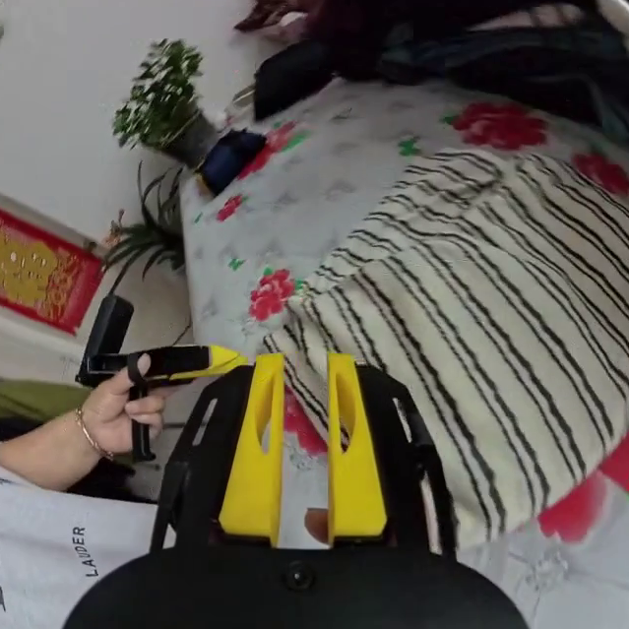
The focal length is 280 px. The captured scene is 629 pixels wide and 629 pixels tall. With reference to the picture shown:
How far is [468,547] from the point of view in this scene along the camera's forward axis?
128 mm

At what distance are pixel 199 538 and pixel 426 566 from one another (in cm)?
5.1

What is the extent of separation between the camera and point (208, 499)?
2.17 inches

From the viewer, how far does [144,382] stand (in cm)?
22.8

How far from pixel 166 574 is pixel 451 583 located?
58 millimetres

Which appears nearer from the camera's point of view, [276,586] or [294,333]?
[276,586]

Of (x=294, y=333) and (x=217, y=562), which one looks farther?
(x=294, y=333)

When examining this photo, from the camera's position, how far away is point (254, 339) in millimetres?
351

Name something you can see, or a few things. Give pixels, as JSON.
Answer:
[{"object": "potted plant", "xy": [159, 102]}, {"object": "flowered bed cover", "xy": [366, 167]}, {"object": "striped shirt", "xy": [505, 294]}]

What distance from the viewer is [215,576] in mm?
35

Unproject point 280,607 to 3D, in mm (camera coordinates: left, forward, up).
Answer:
(5, 30, -51)

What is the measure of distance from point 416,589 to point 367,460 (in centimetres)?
3.7

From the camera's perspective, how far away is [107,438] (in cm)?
23.1

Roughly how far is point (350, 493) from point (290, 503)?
0.19 m

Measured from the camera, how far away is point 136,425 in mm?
233

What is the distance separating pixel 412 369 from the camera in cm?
21.1

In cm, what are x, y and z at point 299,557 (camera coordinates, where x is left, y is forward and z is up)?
(0.2, 4.0, -4.7)
